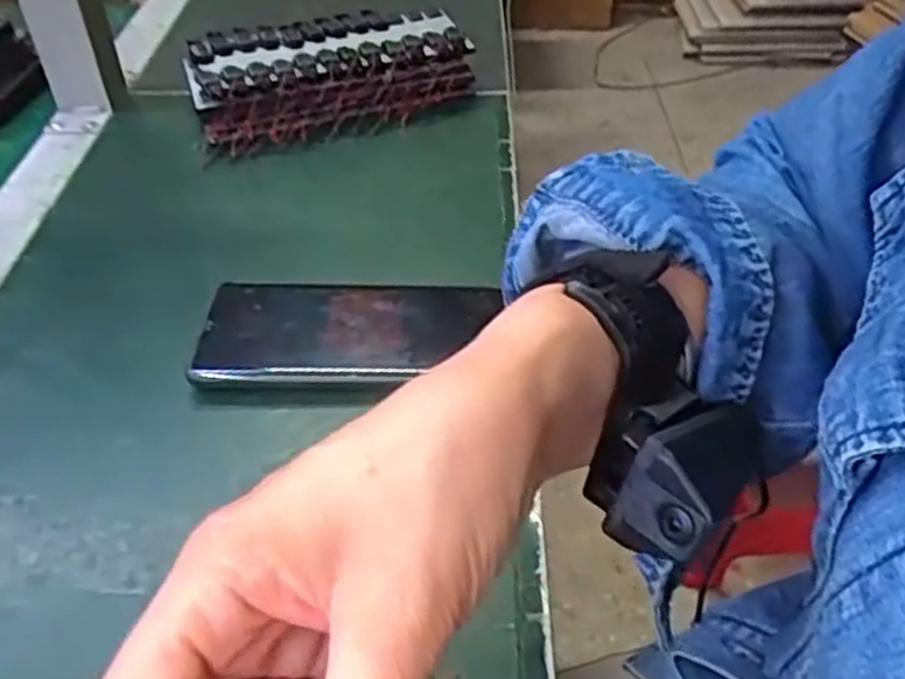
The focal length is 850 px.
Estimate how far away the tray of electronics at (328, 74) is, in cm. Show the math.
Edges: (191, 98), (474, 44)
True size across the view ~ 22.2 cm
Size in pixels = sqrt((474 - 191)**2 + (98 - 44)**2) = 288 px
Depth = focal length * true size / size in pixels = 850 * 22.2 / 288 = 65.5 cm
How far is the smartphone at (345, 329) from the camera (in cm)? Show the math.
Edges: (199, 335), (475, 335)
True size across the view ~ 14.7 cm
Size in pixels = 475 - 199 = 276 px
Depth = focal length * true size / size in pixels = 850 * 14.7 / 276 = 45.3 cm
